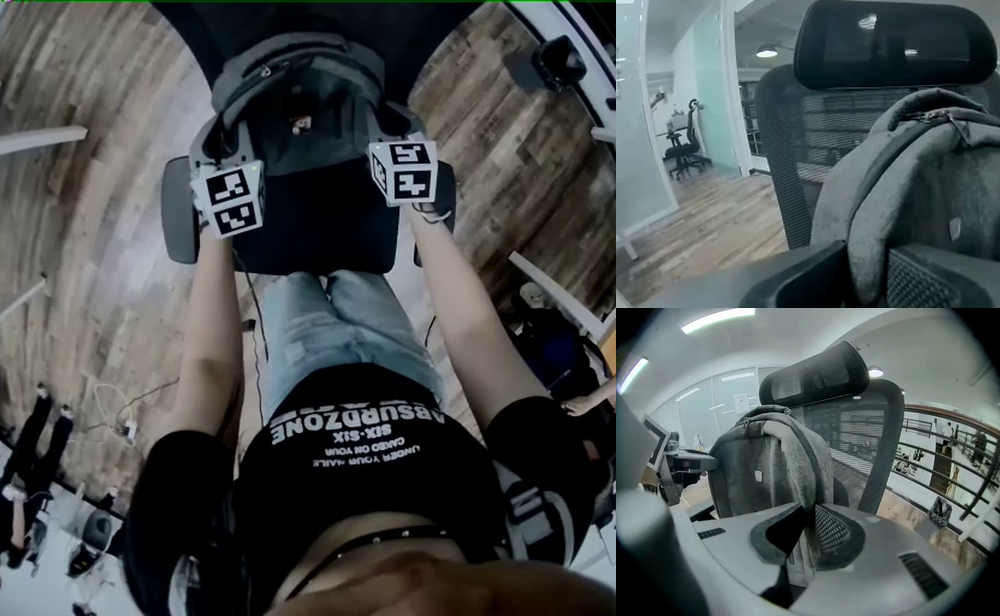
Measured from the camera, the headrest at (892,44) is 0.255 m away.
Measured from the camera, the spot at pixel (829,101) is 0.302 m away.
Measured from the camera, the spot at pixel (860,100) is 0.293 m away.
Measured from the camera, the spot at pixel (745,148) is 2.621 m away.
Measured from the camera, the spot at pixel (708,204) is 1.999 m away.
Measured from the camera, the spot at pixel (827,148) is 0.295 m away.
